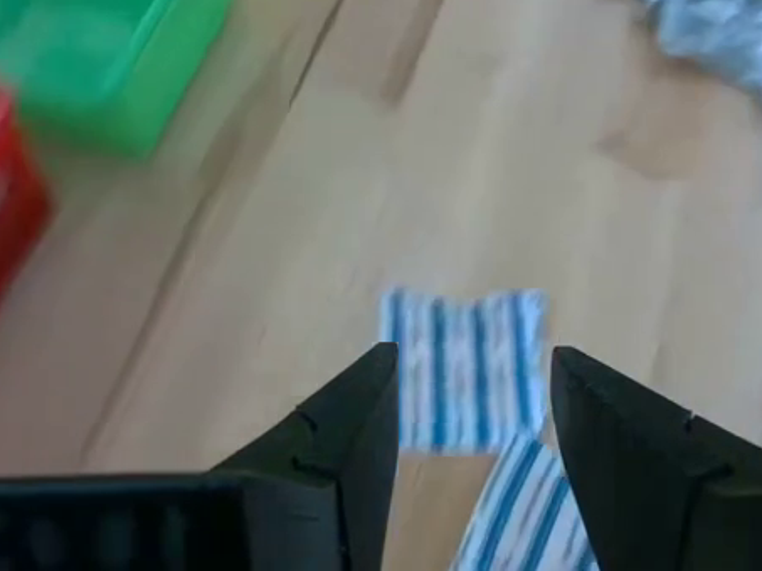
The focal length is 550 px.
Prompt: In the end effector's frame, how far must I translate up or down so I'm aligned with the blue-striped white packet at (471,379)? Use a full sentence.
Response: In the gripper's frame, the vertical correction needed to align with the blue-striped white packet at (471,379) is 5.1 cm down.

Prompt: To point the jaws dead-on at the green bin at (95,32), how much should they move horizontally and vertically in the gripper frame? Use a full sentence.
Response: The sideways and vertical offset from the gripper's axis to the green bin at (95,32) is 15.6 cm left and 7.3 cm up.

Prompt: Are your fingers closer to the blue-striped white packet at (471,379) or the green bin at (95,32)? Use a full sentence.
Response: Between the green bin and the blue-striped white packet at (471,379), the end-of-arm tool is nearest to the blue-striped white packet.

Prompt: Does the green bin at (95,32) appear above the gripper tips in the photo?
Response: Yes.

